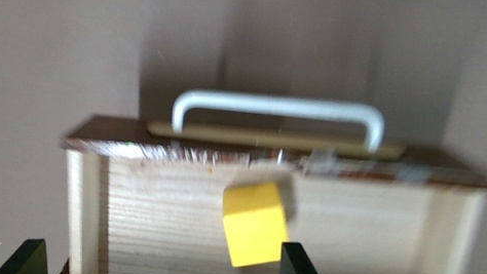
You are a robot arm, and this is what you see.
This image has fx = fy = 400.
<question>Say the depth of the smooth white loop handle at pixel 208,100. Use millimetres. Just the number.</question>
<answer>321</answer>
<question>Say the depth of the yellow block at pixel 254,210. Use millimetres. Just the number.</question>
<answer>336</answer>
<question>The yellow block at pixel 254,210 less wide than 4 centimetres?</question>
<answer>No.</answer>
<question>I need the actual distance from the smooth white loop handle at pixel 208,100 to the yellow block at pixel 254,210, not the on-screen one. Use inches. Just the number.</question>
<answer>4.0</answer>
